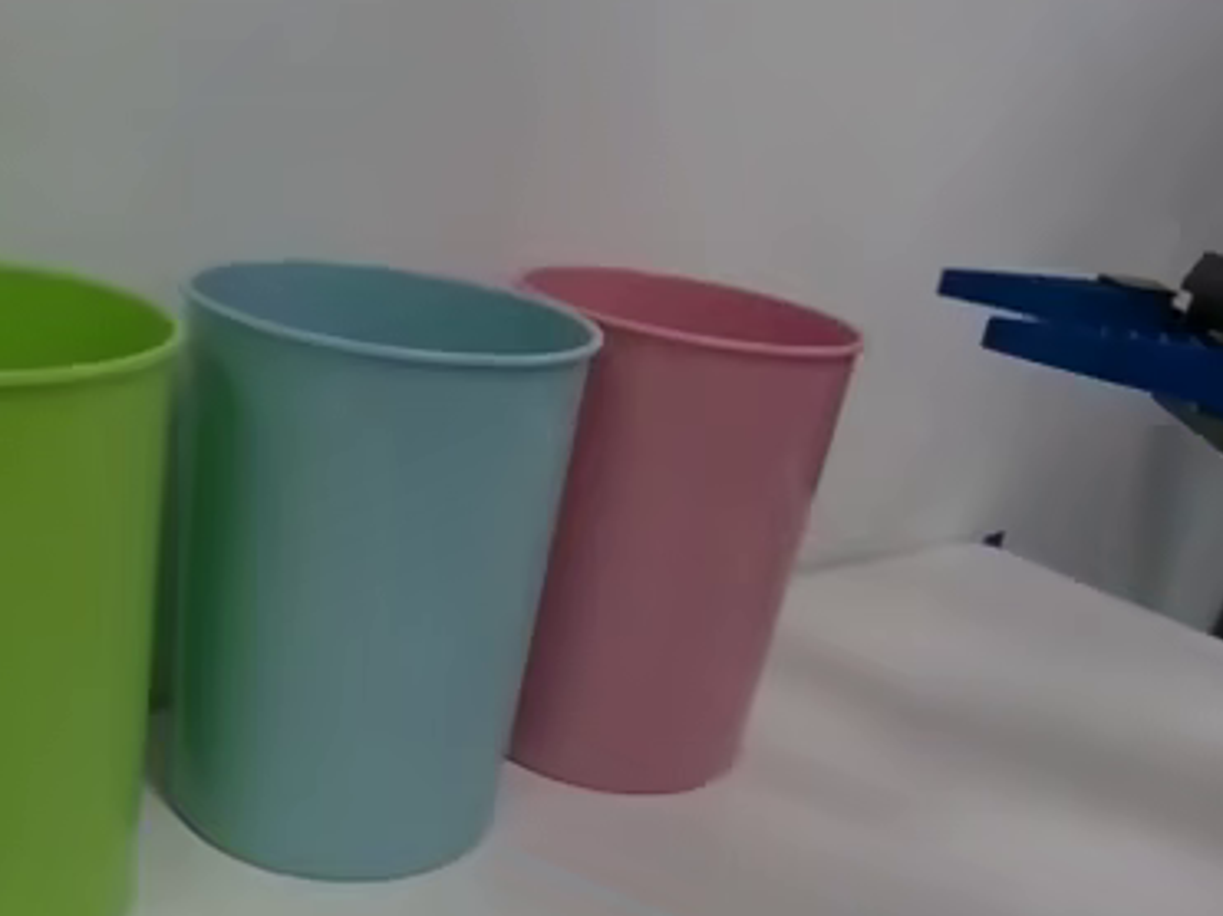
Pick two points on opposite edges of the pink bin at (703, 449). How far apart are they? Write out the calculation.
True size ≈ 26.1 cm
Edge pixels: (678, 790), (693, 283)
Size in the image = √((693 − 678)² + (790 − 283)²) = 507 px
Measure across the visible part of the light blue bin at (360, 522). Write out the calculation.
True size ≈ 27.0 cm
Edge pixels: (308, 875), (401, 273)
Size in the image = √((401 − 308)² + (875 − 273)²) = 609 px
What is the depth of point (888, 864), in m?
0.597
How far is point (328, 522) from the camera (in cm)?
46.9
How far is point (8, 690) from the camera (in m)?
0.403
